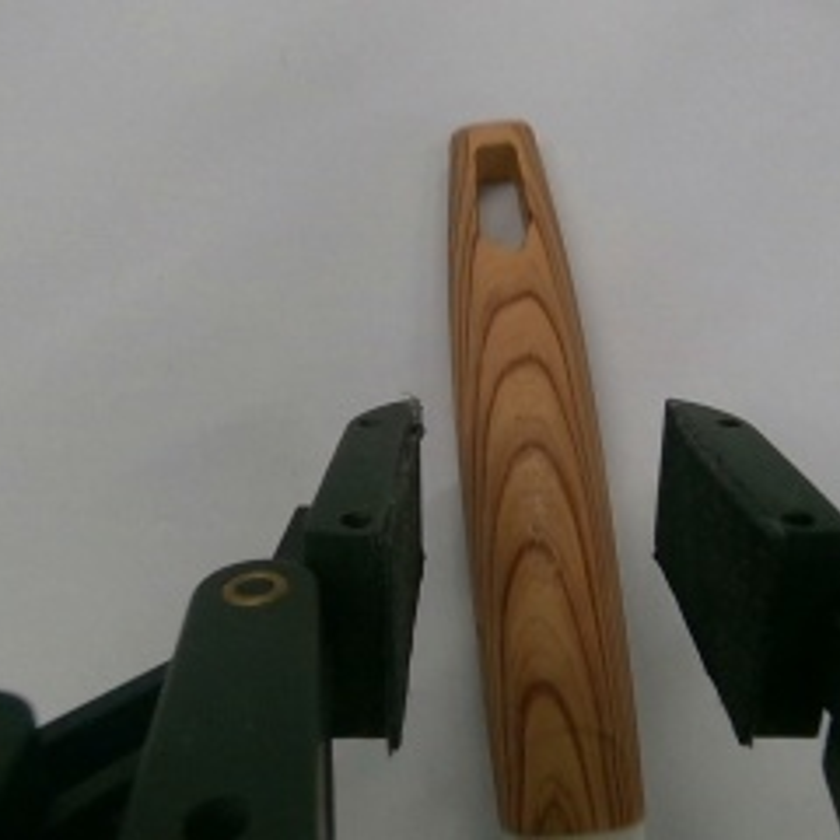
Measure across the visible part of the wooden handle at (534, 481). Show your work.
Actual size: about 2.2 cm
Edge pixels: (464, 489), (603, 474)
Size in the image = sqrt((603 - 464)^2 + (489 - 474)^2) = 140 px
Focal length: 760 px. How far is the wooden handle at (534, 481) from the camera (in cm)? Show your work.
Distance from the camera = focal length * actual size / size in the image = 760 * 2.2 / 140 = 11.9 cm
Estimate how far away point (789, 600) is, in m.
0.072
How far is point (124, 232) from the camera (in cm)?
15.1
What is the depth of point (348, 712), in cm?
7.5
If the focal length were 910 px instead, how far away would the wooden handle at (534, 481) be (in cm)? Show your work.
Distance from the camera = focal length * actual size / size in the image = 910 * 2.2 / 140 = 14.3 cm
